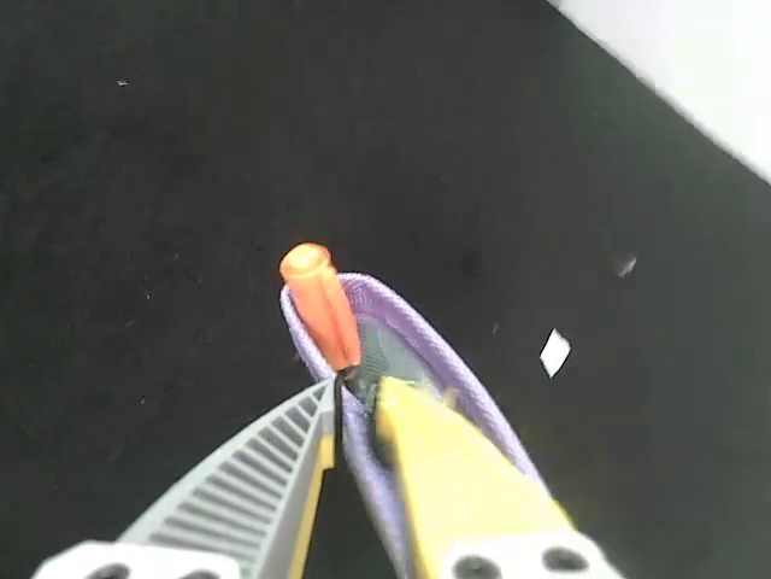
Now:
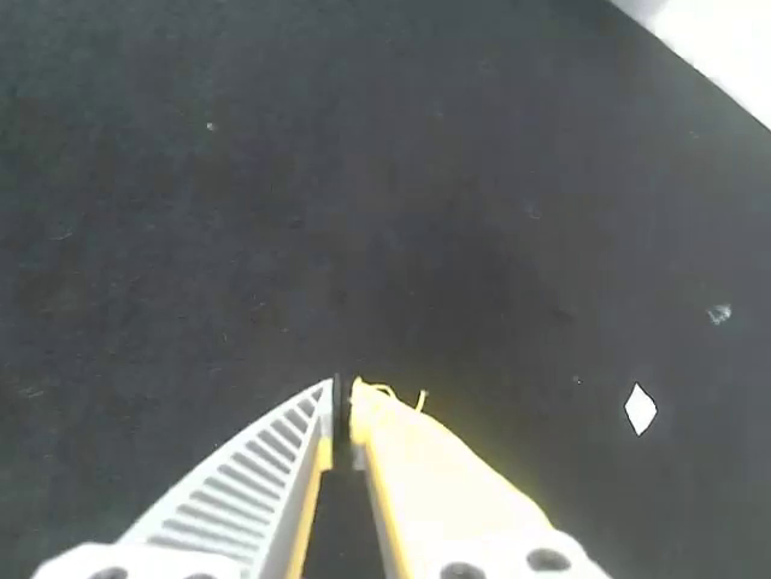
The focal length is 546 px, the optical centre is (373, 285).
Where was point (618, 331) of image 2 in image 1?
[530, 281]
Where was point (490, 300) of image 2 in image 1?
[406, 256]
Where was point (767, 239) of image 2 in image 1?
[668, 191]
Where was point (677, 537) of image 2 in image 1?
[595, 471]
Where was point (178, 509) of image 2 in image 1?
on the gripper
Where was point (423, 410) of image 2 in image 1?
hidden
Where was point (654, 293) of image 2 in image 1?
[563, 245]
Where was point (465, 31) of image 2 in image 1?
out of view
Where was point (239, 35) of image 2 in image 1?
out of view
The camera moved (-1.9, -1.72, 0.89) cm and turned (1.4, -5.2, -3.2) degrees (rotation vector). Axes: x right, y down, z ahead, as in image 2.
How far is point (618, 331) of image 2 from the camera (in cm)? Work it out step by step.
Same point in image 1: (530, 281)
Lens distortion: small
Without the rotation = (530, 281) rotated by (-1.4, 5.2, 3.2) degrees = (585, 305)
Parallax in x = 585 - 618 = -33 px
Pixels from centre = 585 - 373 = 212 px
Depth = (focal length × move right - pixels from centre × move ahead) / parallax = (546 × (-1.9) - 212 × 0.89) / (-33) = (-1037.4 - 188.68) / (-33) = -1226.08 / (-33) = 37.2 cm
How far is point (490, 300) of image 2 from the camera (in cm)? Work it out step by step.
Same point in image 1: (406, 256)
Lens distortion: small
Without the rotation = (406, 256) rotated by (-1.4, 5.2, 3.2) degrees = (457, 272)
Parallax in x = 457 - 490 = -33 px
Pixels from centre = 457 - 373 = 84 px
Depth = (focal length × move right - pixels from centre × move ahead) / parallax = (546 × (-1.9) - 84 × 0.89) / (-33) = (-1037.4 - 74.76) / (-33) = -1112.16 / (-33) = 33.7 cm
